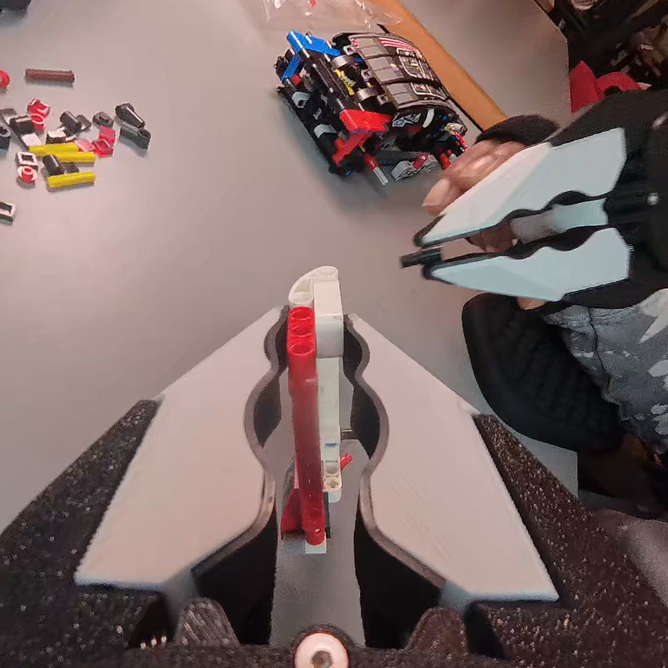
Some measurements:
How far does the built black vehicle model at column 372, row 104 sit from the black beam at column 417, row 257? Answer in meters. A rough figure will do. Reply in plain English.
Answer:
Straight-line distance, the black beam at column 417, row 257 to the built black vehicle model at column 372, row 104: 0.23 meters.
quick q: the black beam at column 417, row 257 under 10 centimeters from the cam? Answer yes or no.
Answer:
no
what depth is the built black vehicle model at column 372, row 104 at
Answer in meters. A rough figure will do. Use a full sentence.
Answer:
Looking through the camera, the built black vehicle model at column 372, row 104 is about 0.37 meters away.
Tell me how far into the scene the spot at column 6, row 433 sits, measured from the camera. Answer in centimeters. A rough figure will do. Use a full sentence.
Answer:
The distance from the camera to the spot at column 6, row 433 is 16 centimeters.
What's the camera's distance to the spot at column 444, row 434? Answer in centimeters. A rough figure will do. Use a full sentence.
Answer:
In camera coordinates, the spot at column 444, row 434 has a depth of 9 centimeters.
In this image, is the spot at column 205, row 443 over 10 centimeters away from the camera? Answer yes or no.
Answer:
no
